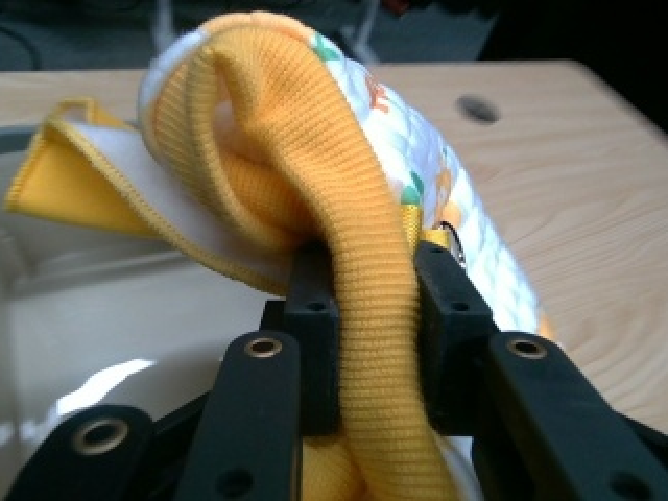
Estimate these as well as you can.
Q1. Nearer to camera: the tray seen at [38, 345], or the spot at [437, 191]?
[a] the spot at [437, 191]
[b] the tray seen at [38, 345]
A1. a

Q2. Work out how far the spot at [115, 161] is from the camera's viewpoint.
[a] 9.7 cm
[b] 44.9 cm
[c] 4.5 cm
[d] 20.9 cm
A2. a

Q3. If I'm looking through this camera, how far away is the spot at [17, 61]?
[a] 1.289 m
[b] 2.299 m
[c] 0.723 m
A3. a

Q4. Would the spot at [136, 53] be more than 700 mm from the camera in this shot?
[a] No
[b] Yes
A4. b

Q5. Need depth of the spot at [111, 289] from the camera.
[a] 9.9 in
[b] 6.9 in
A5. a

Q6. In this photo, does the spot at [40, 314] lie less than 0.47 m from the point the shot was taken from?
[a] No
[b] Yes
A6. b

